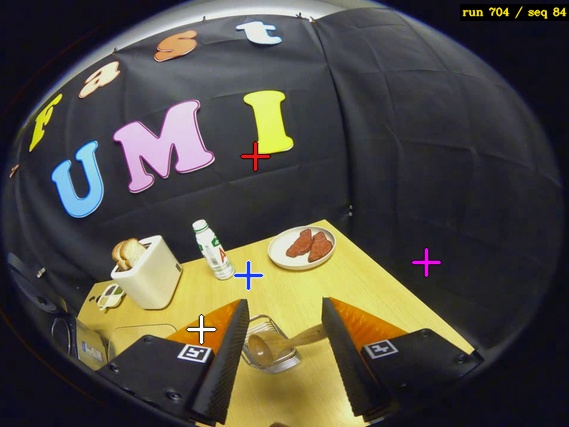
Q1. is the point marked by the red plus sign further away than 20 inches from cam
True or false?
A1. true

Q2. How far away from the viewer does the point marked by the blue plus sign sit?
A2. about 20.7 inches

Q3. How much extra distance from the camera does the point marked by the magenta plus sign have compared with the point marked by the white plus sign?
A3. about 22.9 inches

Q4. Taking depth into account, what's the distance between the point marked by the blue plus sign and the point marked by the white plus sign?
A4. about 18.1 inches

